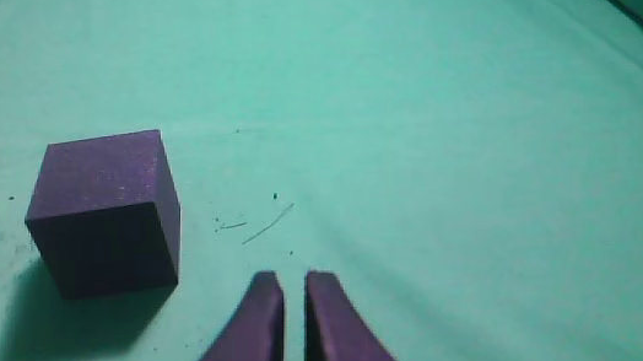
**open gripper how much for the block seen at 103,216? Measure in centimeters. Return JSON.**
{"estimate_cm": 7.4}

**Find the depth of the block seen at 103,216. Measure in centimeters. Return JSON.**
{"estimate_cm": 26.2}

